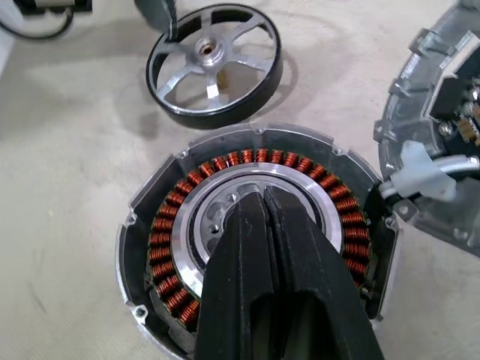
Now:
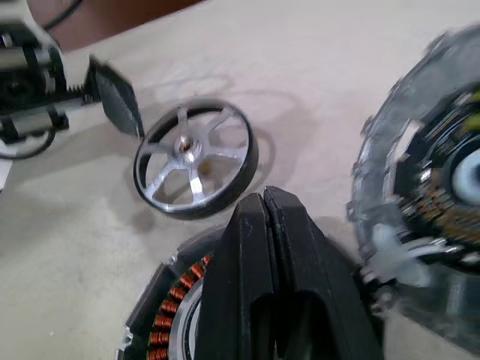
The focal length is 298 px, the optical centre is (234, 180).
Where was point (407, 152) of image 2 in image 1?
[459, 68]
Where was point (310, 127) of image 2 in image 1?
[339, 57]
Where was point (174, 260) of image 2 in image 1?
[184, 155]
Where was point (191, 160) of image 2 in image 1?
[211, 64]
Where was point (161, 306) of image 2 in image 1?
[167, 196]
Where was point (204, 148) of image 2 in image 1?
[226, 54]
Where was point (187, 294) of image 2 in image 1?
[195, 189]
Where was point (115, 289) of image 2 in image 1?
[117, 181]
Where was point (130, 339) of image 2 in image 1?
[134, 219]
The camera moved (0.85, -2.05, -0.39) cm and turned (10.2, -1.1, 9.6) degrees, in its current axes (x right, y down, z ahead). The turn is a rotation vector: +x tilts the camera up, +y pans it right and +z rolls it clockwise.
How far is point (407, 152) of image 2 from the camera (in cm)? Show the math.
Same point in image 1: (459, 68)
Lens distortion: small
Corrected for the turn = (459, 68) rotated by (-10.2, 1.1, -9.6) degrees = (438, 90)
Disparity in y = 90 - 152 = -62 px
Pixels from centre = 90 - 180 = -90 px
Depth = (focal length · move down - pixels from centre · move ahead) / disparity = (298 · (-2.05) - (-90) · (-0.39)) / (-62) = (-610.9 - 35.1) / (-62) = -646 / (-62) = 10.4 cm
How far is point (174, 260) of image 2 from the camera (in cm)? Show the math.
Same point in image 1: (184, 155)
Lens distortion: small
Corrected for the turn = (184, 155) rotated by (-10.2, 1.1, -9.6) degrees = (191, 216)
Disparity in y = 216 - 260 = -44 px
Pixels from centre = 216 - 180 = 36 px
Depth = (focal length · move down - pixels from centre · move ahead) / disparity = (298 · (-2.05) - 36 · (-0.39)) / (-44) = (-610.9 - (-14.04)) / (-44) = -596.86 / (-44) = 13.6 cm
